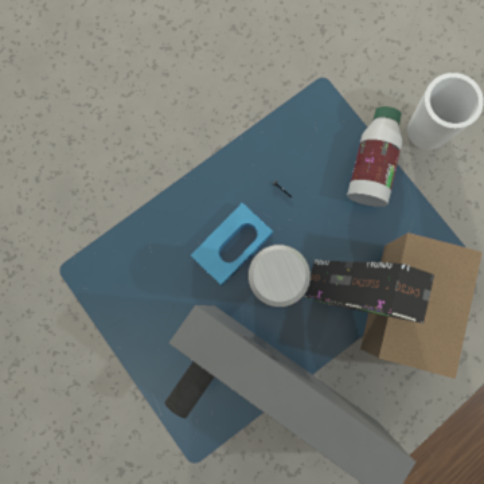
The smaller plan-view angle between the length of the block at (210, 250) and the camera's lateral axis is 46°.
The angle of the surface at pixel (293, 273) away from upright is 90°.
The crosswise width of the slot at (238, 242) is 24 mm.
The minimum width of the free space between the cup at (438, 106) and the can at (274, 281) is 196 mm.
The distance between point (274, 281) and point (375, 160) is 194 mm.
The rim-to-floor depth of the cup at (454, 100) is 75 mm.
